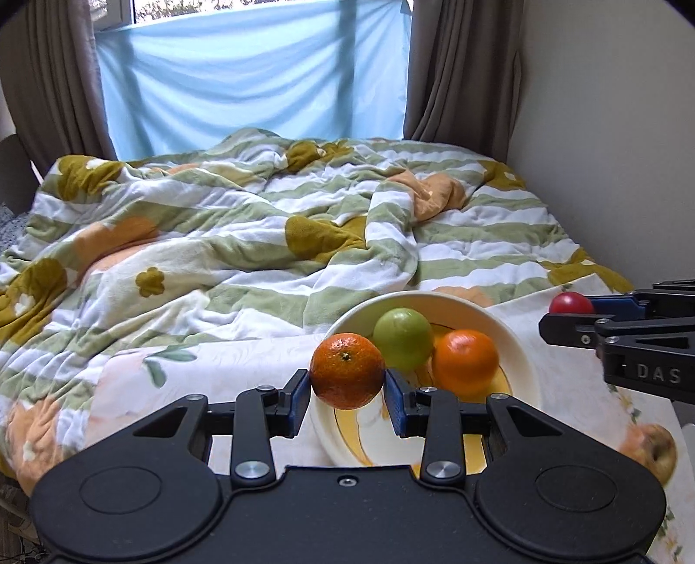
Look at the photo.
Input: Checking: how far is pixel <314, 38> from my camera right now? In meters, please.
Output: Roughly 0.934 m
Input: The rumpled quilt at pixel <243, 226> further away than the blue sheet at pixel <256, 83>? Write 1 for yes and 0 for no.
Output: 0
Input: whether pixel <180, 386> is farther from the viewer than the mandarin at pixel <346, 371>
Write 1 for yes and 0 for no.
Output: 1
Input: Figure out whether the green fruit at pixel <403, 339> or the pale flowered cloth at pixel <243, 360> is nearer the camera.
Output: The green fruit
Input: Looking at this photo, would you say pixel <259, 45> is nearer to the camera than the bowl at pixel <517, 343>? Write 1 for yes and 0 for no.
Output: 0
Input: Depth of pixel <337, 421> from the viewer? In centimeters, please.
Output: Roughly 24.0 cm
